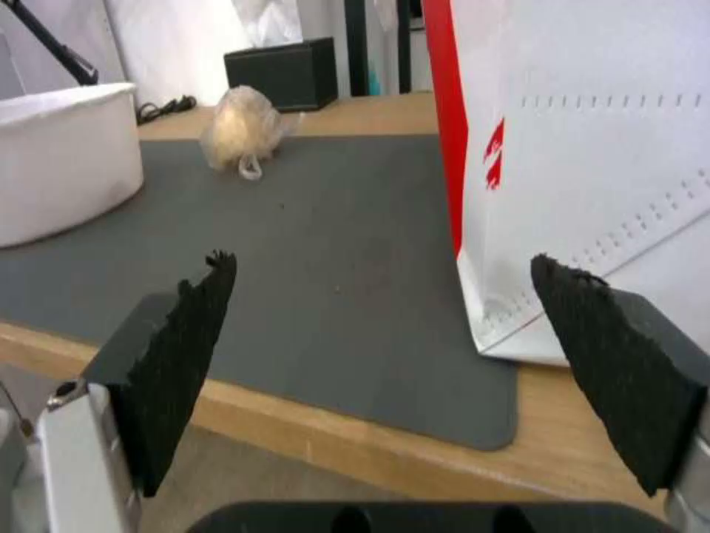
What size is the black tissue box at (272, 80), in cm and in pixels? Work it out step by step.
Real span: about 22.4 cm
Edge pixels: (230, 87), (335, 71)
Apparent span = sqrt((335 - 230)^2 + (87 - 71)^2) = 106 px
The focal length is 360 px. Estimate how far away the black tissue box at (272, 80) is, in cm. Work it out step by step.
Distance = focal length * real span / apparent span = 360 * 22.4 / 106 = 76.1 cm
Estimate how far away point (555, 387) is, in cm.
18.5
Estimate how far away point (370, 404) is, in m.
0.195
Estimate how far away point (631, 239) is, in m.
0.161
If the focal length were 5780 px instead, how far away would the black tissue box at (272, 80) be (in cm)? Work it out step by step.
Distance = focal length * real span / apparent span = 5780 * 22.4 / 106 = 1221.4 cm
